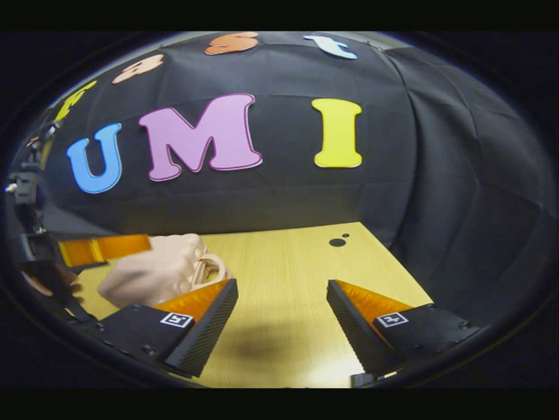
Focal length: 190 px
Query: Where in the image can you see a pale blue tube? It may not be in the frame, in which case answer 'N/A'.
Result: N/A
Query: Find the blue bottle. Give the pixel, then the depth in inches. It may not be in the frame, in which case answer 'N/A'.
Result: N/A
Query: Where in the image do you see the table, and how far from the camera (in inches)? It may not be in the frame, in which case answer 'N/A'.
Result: [288, 269], 19.4 inches
